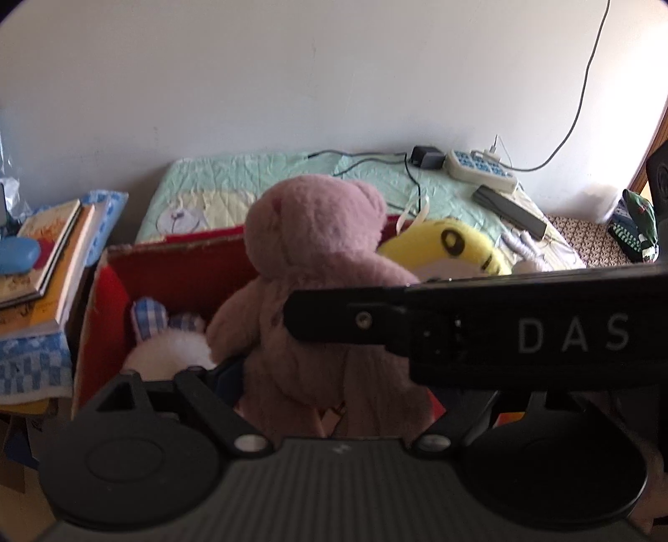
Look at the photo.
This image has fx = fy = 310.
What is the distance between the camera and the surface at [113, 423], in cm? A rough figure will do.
5 cm from the camera.
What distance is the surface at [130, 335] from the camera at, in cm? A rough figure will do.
20 cm or so.
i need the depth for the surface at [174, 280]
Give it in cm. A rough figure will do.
Somewhere near 21 cm.
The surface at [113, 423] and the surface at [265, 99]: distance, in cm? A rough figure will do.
It comes to 57 cm.
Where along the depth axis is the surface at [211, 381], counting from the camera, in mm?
Approximately 97 mm.
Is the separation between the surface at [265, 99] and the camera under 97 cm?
yes
